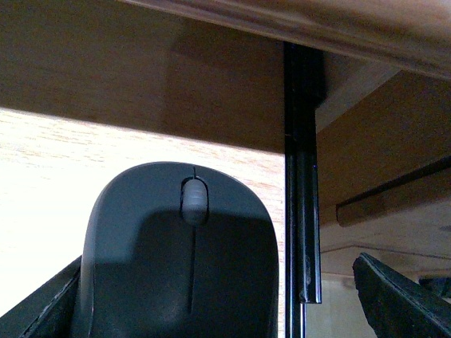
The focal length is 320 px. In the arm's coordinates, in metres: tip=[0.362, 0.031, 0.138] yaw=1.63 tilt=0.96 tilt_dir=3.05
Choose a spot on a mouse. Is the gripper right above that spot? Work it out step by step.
Mouse: at (180, 295)
Where the gripper would land: (220, 266)
Gap right in the picture ≈ -0.016 m
Gap up in the picture ≈ -0.010 m
Picture right, in the arm's axes = (cos(yaw), sin(yaw)) = (cos(1.63), sin(1.63)) = (-0.059, 0.998)
Picture up, in the arm's axes = (-sin(yaw), cos(yaw)) = (-0.998, -0.059)
Move = gap right · picture right + gap up · picture up = -0.016 · (-0.059, 0.998) + (-0.010) · (-0.998, -0.059) = (0.011, -0.015) m
New position = tip + move = (0.362, 0.031) + (0.011, -0.015) = (0.373, 0.016) m
Length of the move = √(0.011² + (-0.015)²) = 0.019 m
Lined up (within 0.02 m)? 0.019 < 0.02, so yes
